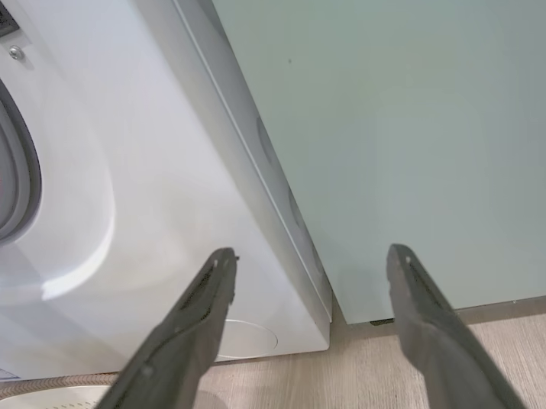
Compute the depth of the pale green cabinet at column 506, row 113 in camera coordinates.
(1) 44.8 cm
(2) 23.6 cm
(2) 23.6 cm
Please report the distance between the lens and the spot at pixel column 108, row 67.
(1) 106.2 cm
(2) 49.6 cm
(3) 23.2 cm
(3) 23.2 cm
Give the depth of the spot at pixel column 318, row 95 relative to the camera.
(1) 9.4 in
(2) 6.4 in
(1) 9.4 in
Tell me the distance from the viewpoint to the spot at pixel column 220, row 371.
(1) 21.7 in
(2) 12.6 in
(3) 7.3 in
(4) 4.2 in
(1) 21.7 in
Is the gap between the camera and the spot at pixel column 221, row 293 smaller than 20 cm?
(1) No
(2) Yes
(2) Yes
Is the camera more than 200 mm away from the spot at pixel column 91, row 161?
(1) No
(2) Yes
(2) Yes
